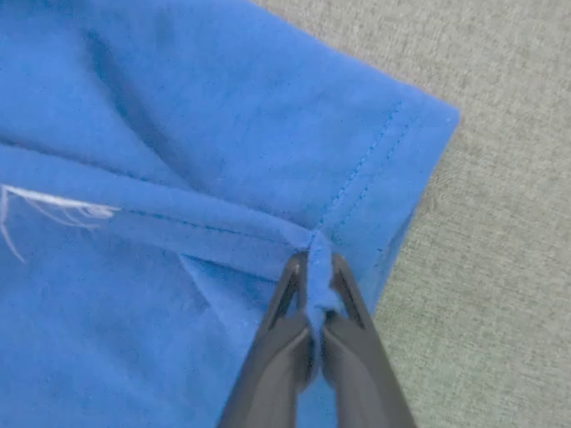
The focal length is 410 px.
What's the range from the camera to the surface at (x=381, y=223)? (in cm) 11.6 centimetres.
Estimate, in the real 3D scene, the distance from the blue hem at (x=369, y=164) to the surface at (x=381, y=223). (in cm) 1.7 centimetres.
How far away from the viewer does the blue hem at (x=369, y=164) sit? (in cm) 11.5 centimetres.
